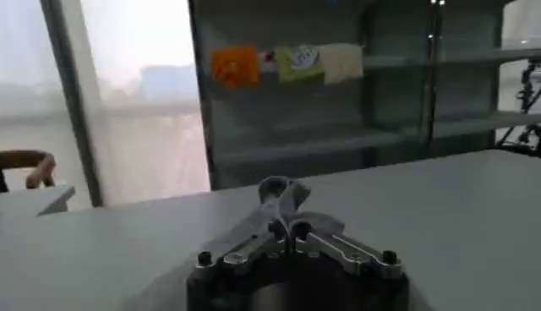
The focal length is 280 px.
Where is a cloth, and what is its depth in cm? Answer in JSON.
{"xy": [341, 55], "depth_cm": 118.3}
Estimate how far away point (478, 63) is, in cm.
181.2
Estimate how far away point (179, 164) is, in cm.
172.2
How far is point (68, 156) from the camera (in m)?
1.612
